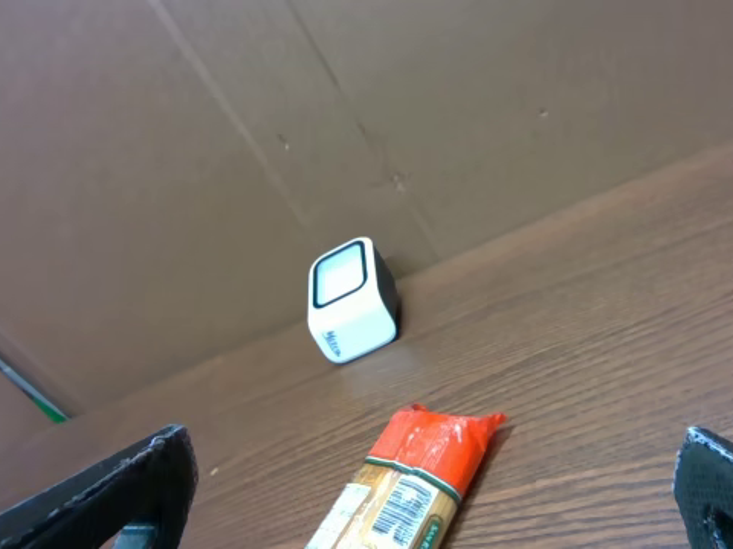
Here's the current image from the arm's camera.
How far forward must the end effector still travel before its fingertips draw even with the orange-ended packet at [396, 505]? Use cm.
13.9

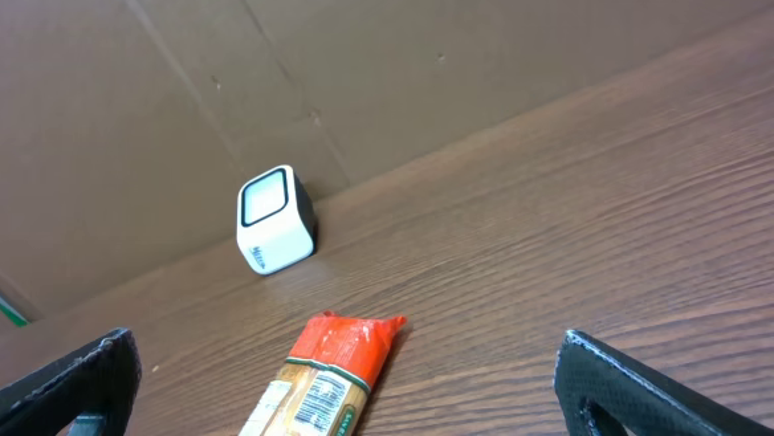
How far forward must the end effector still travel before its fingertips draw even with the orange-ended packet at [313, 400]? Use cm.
13.7

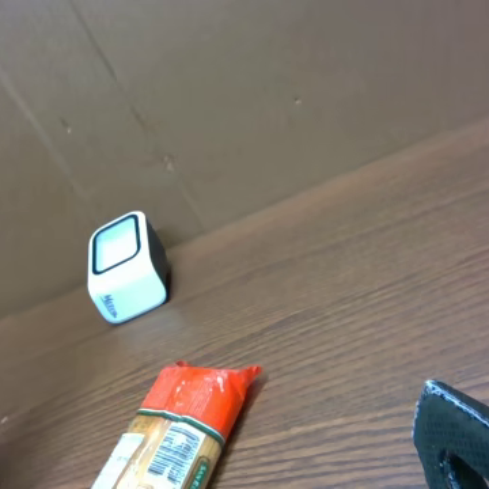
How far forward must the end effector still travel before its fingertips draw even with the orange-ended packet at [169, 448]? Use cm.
13.9

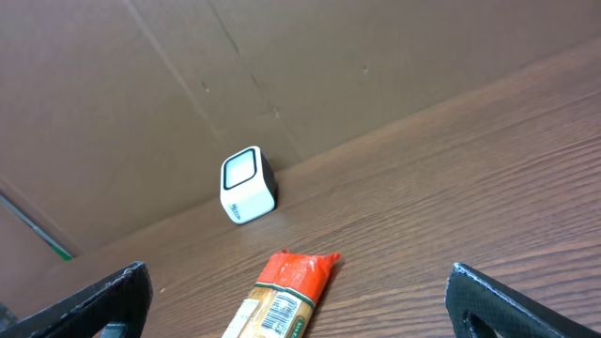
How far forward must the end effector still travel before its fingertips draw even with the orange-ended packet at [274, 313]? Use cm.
13.7

